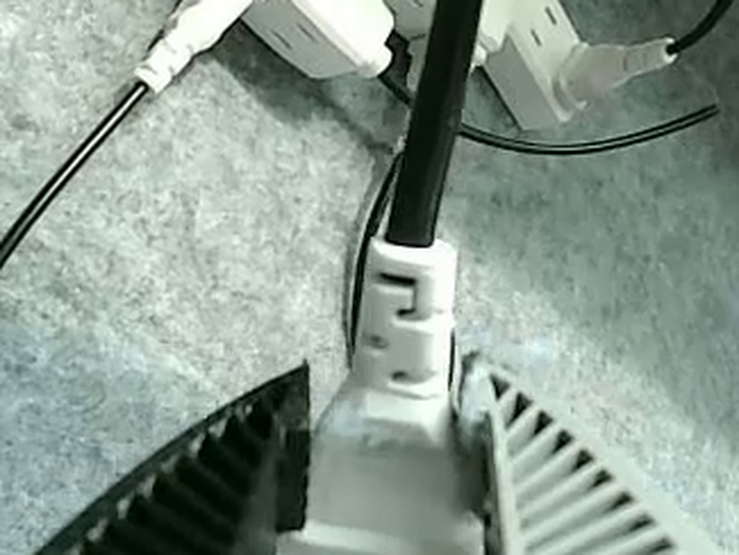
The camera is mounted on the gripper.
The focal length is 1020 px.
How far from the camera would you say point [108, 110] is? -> 250 millimeters
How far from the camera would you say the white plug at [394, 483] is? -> 120 millimeters
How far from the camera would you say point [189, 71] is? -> 267 millimeters
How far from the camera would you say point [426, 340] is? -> 119 millimeters
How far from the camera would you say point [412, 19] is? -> 306 millimeters
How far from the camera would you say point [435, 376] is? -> 120 millimeters
